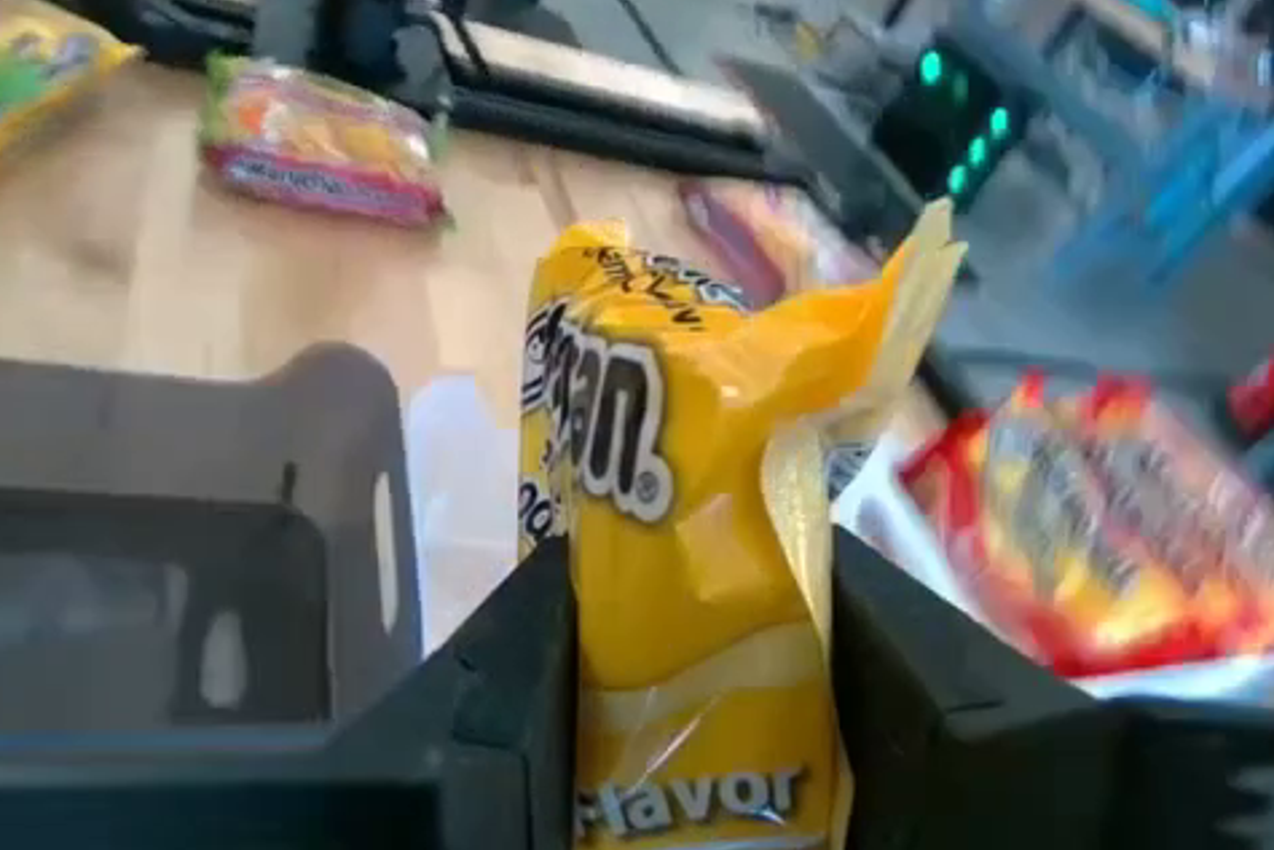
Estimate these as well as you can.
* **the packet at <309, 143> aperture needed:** 11.9 centimeters
